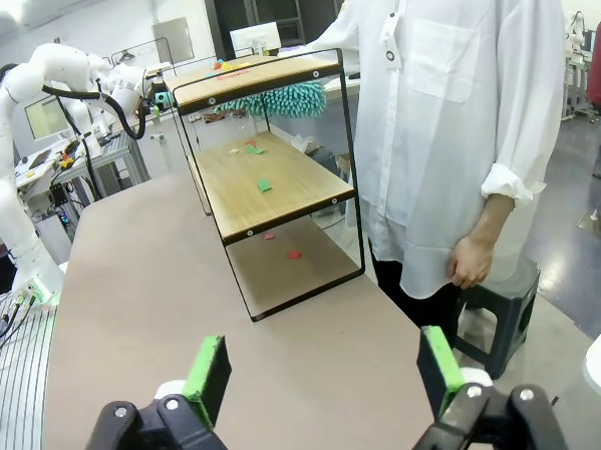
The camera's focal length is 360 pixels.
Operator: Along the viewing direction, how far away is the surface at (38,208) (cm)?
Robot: ~217.3 centimetres
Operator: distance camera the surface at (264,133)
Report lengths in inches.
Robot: ~32.2 inches
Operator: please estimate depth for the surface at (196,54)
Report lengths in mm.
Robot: ~5927 millimetres
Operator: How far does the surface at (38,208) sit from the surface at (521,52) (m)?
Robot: ~2.855 metres
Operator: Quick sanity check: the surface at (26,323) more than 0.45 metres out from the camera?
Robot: Yes
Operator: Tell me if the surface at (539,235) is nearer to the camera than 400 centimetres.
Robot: Yes
